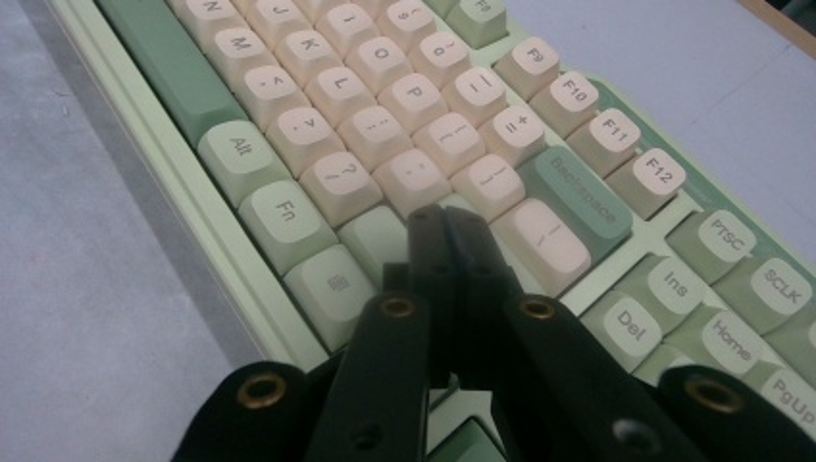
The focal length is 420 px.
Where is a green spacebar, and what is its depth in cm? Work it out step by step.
Position in the image: (197, 99)
Endpoints: (146, 75), (193, 45)
Span in the image = sqrt((193 - 146)**2 + (75 - 45)**2) = 56 px
True span ~ 1.6 cm
Distance = focal length * true span / span in the image = 420 * 1.6 / 56 = 12.0 cm
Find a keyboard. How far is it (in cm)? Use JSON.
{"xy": [322, 114], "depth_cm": 12.9}
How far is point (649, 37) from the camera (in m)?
0.25
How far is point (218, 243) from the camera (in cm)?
10.8
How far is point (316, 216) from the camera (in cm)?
10.8
